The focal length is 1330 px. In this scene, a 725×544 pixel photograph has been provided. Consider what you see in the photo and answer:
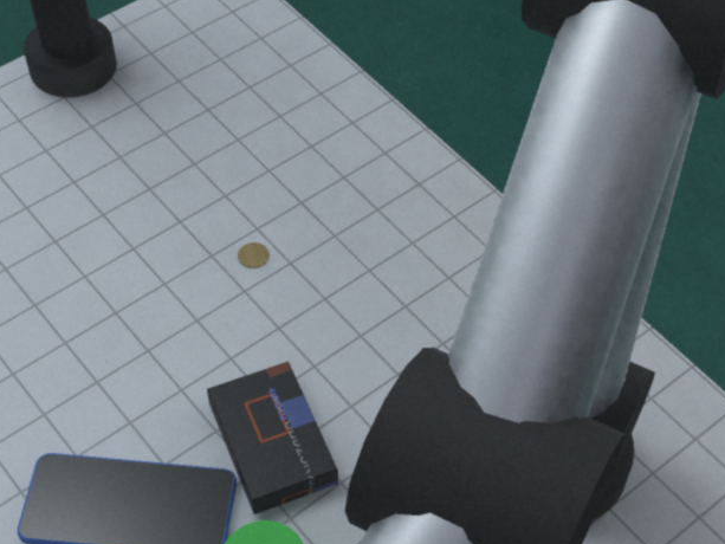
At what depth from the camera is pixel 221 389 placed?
3.212 ft

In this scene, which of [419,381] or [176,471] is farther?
[176,471]

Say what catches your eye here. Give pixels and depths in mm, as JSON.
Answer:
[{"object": "coin", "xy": [253, 256], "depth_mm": 1080}, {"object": "box", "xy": [272, 438], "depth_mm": 955}, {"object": "phone", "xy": [128, 506], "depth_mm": 937}]

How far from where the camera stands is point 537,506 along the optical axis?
48.7cm

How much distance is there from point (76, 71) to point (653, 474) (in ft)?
1.954

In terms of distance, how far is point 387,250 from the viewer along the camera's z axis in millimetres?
1087

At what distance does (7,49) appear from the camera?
2.256 m

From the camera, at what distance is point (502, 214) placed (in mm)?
529

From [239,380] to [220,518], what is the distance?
10.6 cm

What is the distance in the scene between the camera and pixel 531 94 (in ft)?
7.232

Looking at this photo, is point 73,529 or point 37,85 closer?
point 73,529

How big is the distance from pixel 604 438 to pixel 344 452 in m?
0.485

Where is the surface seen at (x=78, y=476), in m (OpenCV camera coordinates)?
(-0.202, 0.145, 0.951)

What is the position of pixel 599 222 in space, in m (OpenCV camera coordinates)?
(0.091, -0.019, 0.510)

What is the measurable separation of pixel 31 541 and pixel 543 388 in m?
0.531

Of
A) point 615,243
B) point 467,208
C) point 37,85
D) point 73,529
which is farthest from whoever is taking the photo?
point 37,85

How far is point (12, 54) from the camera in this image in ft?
7.372

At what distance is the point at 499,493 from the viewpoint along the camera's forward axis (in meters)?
0.491
